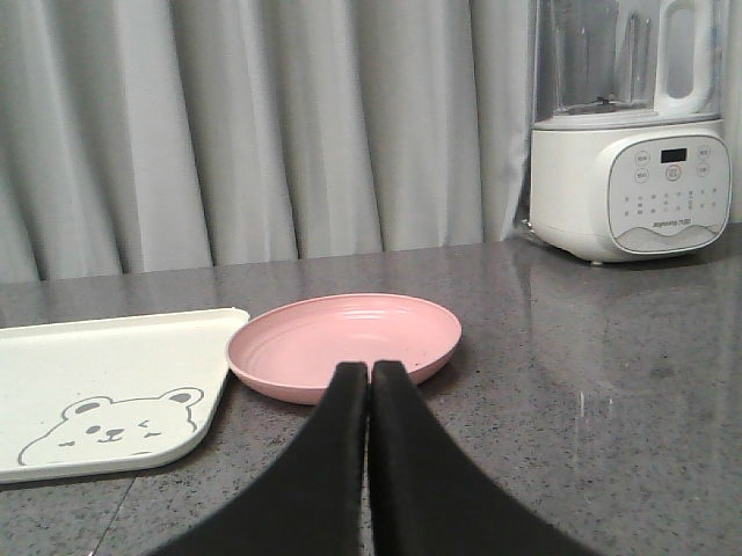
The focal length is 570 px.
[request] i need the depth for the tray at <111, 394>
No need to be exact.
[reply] About 46 cm.
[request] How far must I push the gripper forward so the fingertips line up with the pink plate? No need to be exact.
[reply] Still 34 cm.
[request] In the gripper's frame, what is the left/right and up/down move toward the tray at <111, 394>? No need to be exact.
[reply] It's 20 cm to the left and 19 cm down in the gripper's frame.
